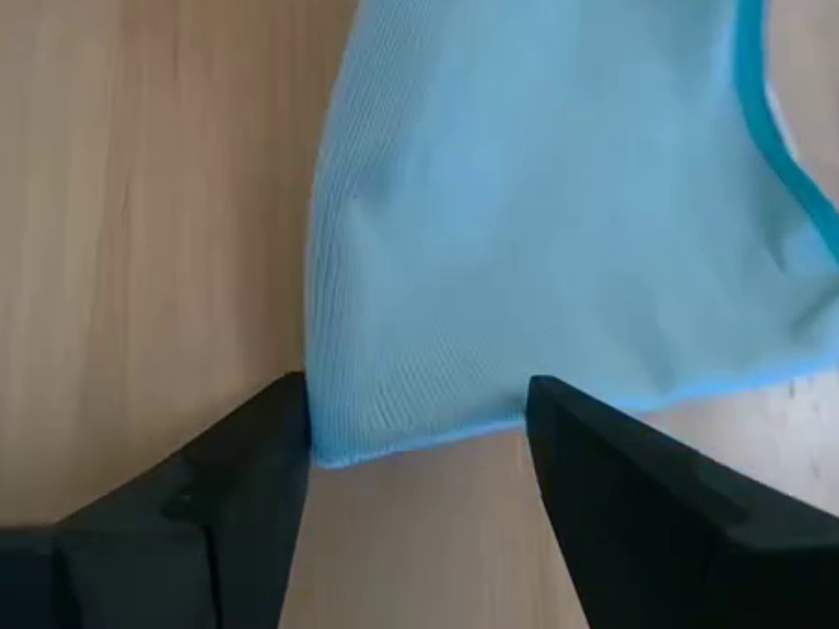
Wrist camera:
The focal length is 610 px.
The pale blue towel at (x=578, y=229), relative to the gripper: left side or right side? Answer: right
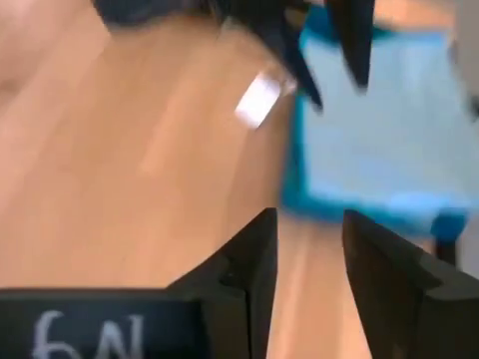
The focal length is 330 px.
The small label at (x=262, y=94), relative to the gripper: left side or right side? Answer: left
